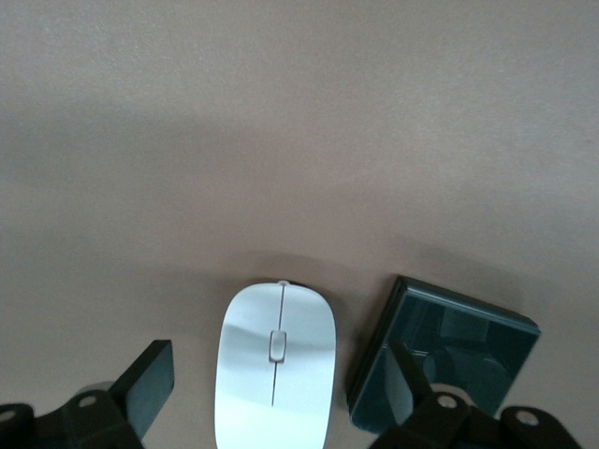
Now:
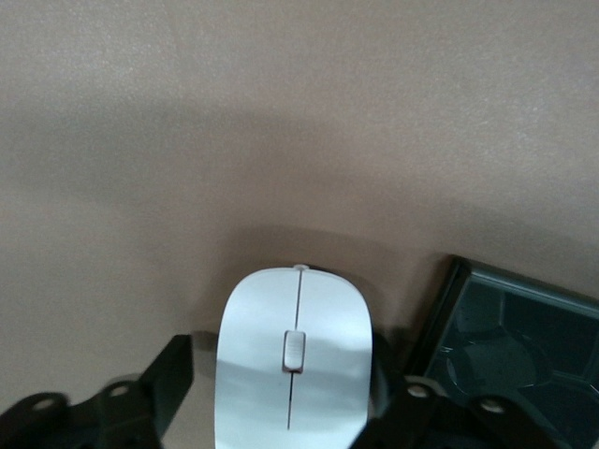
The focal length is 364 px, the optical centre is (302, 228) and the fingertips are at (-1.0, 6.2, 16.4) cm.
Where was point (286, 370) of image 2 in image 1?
[271, 361]
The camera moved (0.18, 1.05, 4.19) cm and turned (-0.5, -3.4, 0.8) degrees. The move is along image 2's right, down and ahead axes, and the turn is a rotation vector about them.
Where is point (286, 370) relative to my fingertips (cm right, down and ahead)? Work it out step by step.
In image 1: (271, 361)
Lens distortion: small
Without the rotation = (271, 361) rotated by (0.5, 3.4, -0.8) degrees = (295, 357)
Parallax in y = 357 − 370 = -13 px
Pixels from centre = 357 − 228 = 129 px
Depth = (focal length × move down − pixels from centre × move ahead) ÷ parallax = (364 × 1.05 − 129 × 4.19) ÷ (-13) = (382.2 − 540.51) ÷ (-13) = -158.31 ÷ (-13) = 12.2 cm
Right of the camera = (x − centre x) × depth ÷ focal length = (286 − 302) × 12.2 ÷ 364 = -0.5 cm
Down from the camera = (y − centre y) × depth ÷ focal length = (370 − 228) × 12.2 ÷ 364 = 4.8 cm
From the fingertips = (right, down, depth) − fingertips = (-0.5, 4.8, 12.2) − (-1.0, 6.2, 16.4) = (0.5, -1.4, -4.2) cm
Is that point where the fingertips would close? maybe
